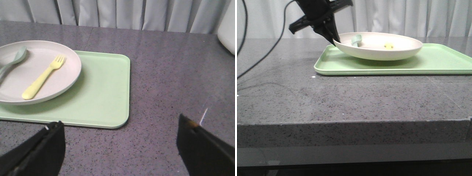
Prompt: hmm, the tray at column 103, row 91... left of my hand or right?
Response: Left.

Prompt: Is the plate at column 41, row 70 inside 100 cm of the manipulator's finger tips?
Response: Yes.

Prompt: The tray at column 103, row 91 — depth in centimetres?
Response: About 42.1 cm.

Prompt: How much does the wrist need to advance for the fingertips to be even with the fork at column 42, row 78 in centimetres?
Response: About 32.3 cm.

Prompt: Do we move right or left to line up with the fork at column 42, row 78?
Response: Left.

